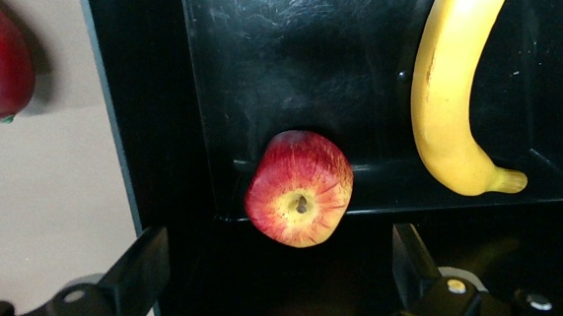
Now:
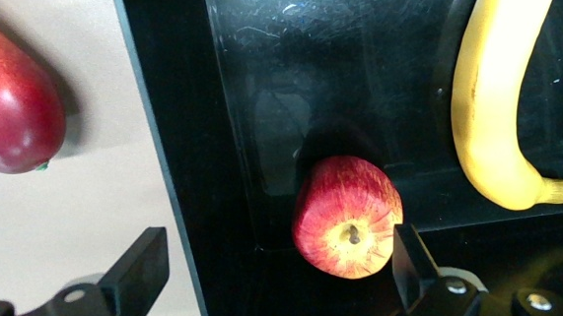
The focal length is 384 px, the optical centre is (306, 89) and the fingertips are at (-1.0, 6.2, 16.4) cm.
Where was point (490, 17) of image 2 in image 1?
[449, 4]
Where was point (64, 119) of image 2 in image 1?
[33, 76]
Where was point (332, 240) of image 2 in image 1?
[280, 208]
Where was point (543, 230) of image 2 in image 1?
[495, 218]
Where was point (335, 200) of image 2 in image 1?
[284, 168]
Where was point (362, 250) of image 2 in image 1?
[308, 219]
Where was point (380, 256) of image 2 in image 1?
[325, 226]
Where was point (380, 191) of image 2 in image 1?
[330, 164]
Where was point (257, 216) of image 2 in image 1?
[218, 185]
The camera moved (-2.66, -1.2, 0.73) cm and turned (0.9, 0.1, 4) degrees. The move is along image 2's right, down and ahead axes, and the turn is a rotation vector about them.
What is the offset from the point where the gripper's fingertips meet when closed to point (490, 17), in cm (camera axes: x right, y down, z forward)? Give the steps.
Same point in image 1: (449, 4)
Lens distortion: small
Without the rotation = (449, 4) rotated by (-0.9, -0.1, -4) degrees = (442, 1)
Shift in x = 442 - 490 = -48 px
Pixels from centre = 442 - 306 = 136 px
Depth = (focal length * move right - pixels from centre * move ahead) / shift = (384 * (-2.66) - 136 * 0.73) / (-48) = (-1021.44 - 99.28) / (-48) = -1120.72 / (-48) = 23.3 cm
Right of the camera: about 11.3 cm
Down from the camera: about -4.5 cm
Offset = (right, down, depth) - fingertips = (11.3, -4.5, 23.3) - (-1.0, 6.2, 16.4) = (12.3, -10.7, 6.9) cm
Would the fingertips close on that exact spot? no
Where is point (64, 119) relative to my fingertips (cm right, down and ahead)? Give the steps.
Same point in image 1: (33, 76)
Lens distortion: small
Without the rotation = (33, 76) rotated by (-0.9, -0.1, -4) degrees = (32, 101)
Shift in x = 32 - 64 = -32 px
Pixels from centre = 32 - 306 = -274 px
Depth = (focal length * move right - pixels from centre * move ahead) / shift = (384 * (-2.66) - (-274) * 0.73) / (-32) = (-1021.44 - (-200.02)) / (-32) = -821.42 / (-32) = 25.7 cm
Right of the camera: about -16.5 cm
Down from the camera: about 2.0 cm
Offset = (right, down, depth) - fingertips = (-16.5, 2.0, 25.7) - (-1.0, 6.2, 16.4) = (-15.5, -4.2, 9.3) cm
Would the fingertips close on that exact spot? no
